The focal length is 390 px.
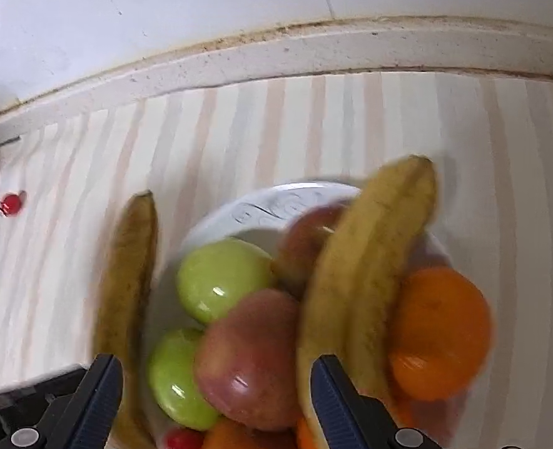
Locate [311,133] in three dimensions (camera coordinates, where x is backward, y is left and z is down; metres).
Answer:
(-0.289, -0.027, -0.069)

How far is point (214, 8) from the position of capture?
0.26 m

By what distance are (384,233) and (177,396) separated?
0.455ft

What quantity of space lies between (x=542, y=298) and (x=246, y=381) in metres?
0.19

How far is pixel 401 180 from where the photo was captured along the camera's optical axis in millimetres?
165

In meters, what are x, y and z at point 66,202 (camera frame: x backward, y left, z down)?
(-0.352, 0.211, -0.026)

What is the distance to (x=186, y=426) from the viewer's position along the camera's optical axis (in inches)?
7.73

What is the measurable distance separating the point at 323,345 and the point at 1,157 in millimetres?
517

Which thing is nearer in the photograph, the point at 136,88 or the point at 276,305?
the point at 276,305

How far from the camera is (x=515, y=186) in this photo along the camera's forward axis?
0.747 feet

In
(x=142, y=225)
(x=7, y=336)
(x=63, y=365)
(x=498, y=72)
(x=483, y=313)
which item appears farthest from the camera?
(x=7, y=336)

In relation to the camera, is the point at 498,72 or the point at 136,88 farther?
the point at 136,88

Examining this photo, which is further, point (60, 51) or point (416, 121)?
point (60, 51)

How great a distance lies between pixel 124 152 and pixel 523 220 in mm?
340

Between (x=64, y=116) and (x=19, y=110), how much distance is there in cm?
6.8

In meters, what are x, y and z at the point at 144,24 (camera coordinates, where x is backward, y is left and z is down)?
(-0.276, 0.102, -0.170)

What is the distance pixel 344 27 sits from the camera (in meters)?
0.26

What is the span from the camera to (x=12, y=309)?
331 mm

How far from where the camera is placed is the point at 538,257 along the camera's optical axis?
0.21 metres

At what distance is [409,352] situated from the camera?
14.8cm

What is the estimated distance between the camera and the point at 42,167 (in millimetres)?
386

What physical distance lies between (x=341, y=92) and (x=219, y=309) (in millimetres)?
194

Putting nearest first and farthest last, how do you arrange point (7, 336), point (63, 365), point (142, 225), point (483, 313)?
point (483, 313) < point (142, 225) < point (63, 365) < point (7, 336)
